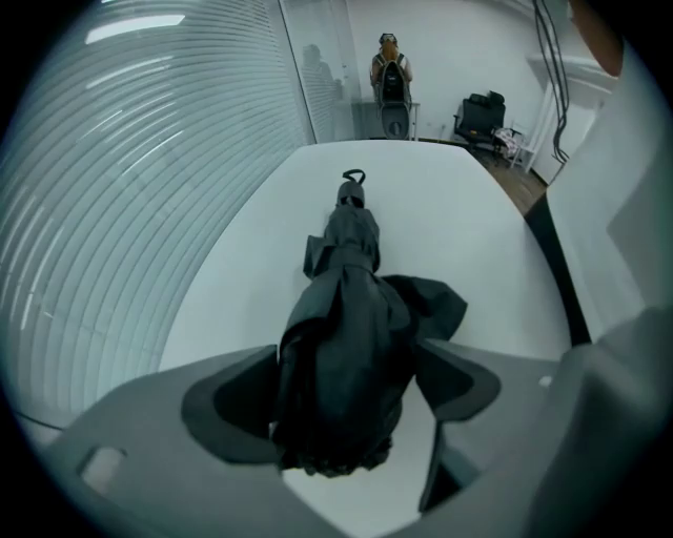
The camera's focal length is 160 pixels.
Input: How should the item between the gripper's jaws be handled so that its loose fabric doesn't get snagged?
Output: Grip it gently around its bundled middle and keep the loose folds clear of the jaws.
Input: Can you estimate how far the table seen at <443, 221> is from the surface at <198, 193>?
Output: roughly 47.8 cm
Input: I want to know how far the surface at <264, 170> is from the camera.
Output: It's 42.6 cm away.
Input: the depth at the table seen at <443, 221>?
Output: It's 23.7 cm away.
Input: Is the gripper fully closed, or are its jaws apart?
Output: The gripper's jaws are apart, with a dark object between them.
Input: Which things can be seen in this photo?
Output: A folded black umbrella, a white table, window blinds, a person with a backpack, a black chair, hanging cables and gripper jaws are in view.
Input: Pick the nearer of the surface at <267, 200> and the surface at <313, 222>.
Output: Looks like the surface at <313, 222>.
